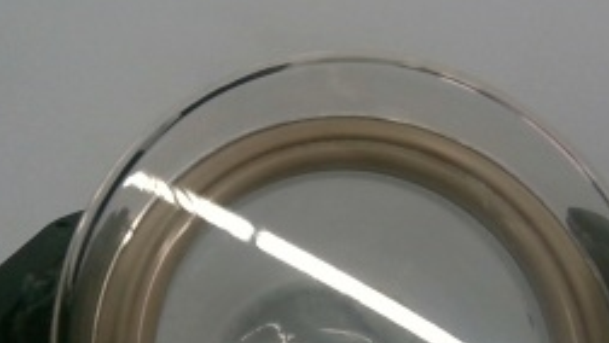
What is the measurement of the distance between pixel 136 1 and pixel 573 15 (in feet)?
0.660

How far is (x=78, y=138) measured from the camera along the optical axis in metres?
0.213

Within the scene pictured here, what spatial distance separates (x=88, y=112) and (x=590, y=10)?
8.93 inches

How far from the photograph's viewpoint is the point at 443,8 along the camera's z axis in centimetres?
24.6

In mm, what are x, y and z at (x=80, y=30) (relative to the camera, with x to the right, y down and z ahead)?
(-102, -64, 241)

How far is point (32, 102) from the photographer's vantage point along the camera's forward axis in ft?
0.727

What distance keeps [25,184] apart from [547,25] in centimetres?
23.2

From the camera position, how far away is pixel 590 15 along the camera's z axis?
0.794ft

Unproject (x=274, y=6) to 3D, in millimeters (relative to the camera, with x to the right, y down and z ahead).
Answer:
(-14, -76, 248)

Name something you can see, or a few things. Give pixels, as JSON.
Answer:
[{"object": "tan seal ring", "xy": [366, 298]}]

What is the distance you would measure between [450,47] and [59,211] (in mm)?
176

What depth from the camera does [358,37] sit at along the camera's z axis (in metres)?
0.238

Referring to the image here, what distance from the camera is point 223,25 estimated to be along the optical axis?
9.54 inches

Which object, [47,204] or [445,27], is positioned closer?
[47,204]

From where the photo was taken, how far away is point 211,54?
0.234 metres

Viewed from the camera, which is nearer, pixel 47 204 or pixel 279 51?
pixel 47 204

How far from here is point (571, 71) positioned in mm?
227
